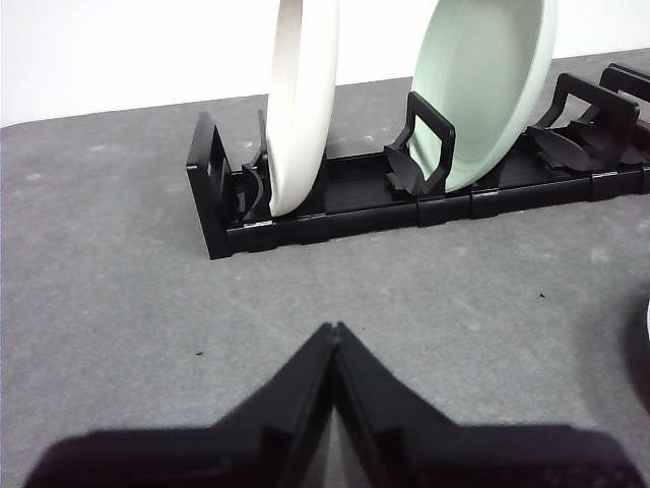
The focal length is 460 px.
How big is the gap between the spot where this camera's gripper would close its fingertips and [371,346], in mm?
155

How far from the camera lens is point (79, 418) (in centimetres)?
24.5

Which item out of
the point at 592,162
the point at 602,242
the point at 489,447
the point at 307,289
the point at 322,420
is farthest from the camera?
the point at 592,162

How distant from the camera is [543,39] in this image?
0.276m

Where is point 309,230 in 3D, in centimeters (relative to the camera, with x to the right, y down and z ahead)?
(-1.8, -1.1, 36.0)

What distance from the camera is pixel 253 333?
0.288 m

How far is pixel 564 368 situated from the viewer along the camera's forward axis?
25.2 centimetres

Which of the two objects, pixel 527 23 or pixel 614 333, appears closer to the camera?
pixel 614 333

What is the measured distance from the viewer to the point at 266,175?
0.401m

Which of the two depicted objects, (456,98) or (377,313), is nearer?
(377,313)

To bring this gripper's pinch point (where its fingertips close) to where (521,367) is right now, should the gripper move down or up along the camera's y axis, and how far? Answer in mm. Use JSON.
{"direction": "down", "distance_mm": 38}

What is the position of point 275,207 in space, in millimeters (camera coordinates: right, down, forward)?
(-41, -27, 333)

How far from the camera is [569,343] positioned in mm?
266

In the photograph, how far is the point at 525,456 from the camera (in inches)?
2.06

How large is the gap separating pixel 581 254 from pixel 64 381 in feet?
1.133

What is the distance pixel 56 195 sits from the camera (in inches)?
18.45

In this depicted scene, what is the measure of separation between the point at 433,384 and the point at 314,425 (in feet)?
0.564

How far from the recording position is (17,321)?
1.021ft

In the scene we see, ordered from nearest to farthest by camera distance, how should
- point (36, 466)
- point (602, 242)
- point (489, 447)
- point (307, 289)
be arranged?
point (489, 447), point (36, 466), point (307, 289), point (602, 242)

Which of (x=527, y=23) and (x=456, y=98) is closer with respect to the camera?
(x=527, y=23)

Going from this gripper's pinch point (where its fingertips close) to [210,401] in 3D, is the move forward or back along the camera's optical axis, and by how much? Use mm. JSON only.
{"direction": "forward", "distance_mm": 126}

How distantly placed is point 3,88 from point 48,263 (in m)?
0.446

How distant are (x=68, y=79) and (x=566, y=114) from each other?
0.668 metres

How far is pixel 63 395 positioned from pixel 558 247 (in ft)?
1.102

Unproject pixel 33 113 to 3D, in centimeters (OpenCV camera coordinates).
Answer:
(-44.0, -19.3, 68.0)

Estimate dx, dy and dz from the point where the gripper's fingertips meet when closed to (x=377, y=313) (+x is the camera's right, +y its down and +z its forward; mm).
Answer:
(28, 15, 172)

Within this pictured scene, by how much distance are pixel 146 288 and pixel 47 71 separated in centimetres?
50.1
